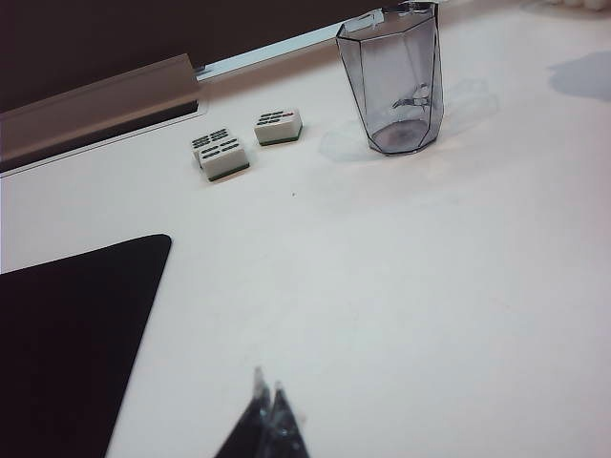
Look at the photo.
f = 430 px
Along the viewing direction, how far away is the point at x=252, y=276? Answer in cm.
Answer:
approximately 30.6cm
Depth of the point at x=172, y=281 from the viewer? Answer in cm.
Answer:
approximately 32.4cm
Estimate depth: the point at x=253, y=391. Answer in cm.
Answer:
approximately 23.2cm
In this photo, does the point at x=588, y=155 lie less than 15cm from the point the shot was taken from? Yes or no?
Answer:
no
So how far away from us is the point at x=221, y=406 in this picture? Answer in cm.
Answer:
approximately 23.1cm
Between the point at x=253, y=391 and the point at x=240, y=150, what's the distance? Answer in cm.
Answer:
approximately 25.3cm
